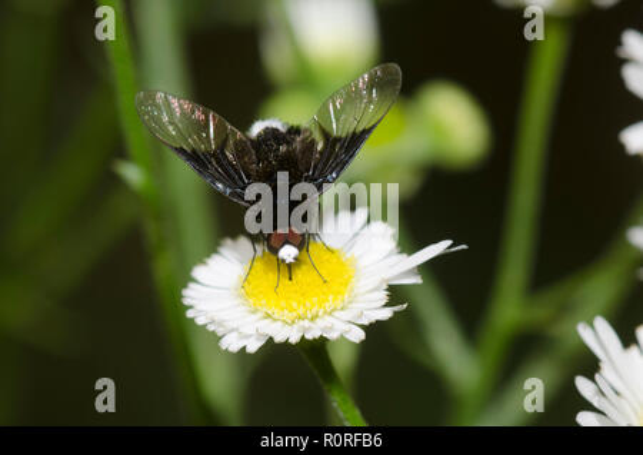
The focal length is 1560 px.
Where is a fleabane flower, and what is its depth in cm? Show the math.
Location: (306, 292)
Edge pixels: (189, 312), (460, 246)
Size in the image = sqrt((460 - 189)^2 + (312 - 246)^2) = 279 px
Physical size: about 1.9 cm
Depth = focal length * physical size / size in the image = 1560 * 1.9 / 279 = 10.6 cm
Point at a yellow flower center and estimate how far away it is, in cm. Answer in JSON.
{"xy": [300, 285], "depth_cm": 10.4}
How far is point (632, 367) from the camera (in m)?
0.10
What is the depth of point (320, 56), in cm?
15.1
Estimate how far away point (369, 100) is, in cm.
10.5
